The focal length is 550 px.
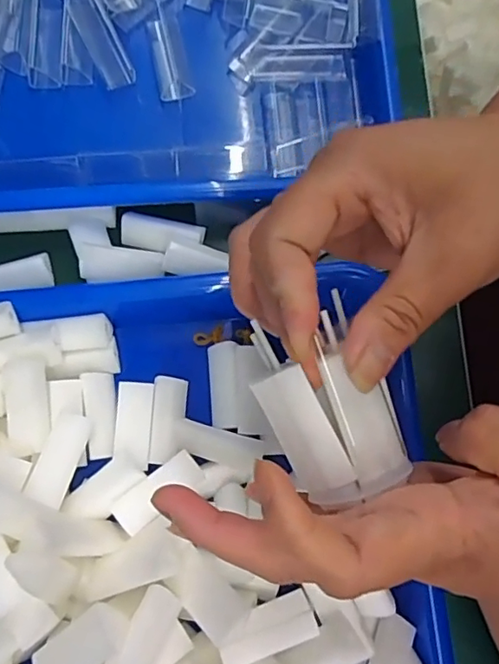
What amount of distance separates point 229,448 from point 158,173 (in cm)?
16.8

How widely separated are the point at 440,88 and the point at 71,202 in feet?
2.472

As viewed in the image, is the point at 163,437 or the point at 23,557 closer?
the point at 23,557

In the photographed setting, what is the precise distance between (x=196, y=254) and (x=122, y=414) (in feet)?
0.305

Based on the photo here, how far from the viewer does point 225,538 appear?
0.168 metres

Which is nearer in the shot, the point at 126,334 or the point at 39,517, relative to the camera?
the point at 39,517

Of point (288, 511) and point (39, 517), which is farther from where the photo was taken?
point (39, 517)

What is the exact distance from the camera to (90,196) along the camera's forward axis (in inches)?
11.84

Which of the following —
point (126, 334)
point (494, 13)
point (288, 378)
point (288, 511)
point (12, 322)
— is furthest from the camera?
point (494, 13)

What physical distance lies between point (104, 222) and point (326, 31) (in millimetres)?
170

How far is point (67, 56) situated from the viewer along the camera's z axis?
0.338 m

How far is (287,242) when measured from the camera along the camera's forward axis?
7.03 inches

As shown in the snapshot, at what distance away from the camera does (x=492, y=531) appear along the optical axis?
0.514 feet

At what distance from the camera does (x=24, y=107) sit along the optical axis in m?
0.337

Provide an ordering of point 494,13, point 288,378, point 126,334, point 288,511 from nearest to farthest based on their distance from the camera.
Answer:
point 288,511 → point 288,378 → point 126,334 → point 494,13

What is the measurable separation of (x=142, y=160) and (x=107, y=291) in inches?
3.52

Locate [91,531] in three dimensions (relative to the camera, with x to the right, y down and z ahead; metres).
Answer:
(-0.074, 0.094, 0.247)

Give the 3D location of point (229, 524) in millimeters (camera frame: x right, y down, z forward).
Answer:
(-7, 62, 171)

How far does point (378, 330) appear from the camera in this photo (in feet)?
0.585

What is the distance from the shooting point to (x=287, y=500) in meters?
0.149

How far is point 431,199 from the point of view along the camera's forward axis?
6.99 inches

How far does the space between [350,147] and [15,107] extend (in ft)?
0.802

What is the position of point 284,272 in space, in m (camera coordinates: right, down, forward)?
(0.011, -0.018, 0.179)
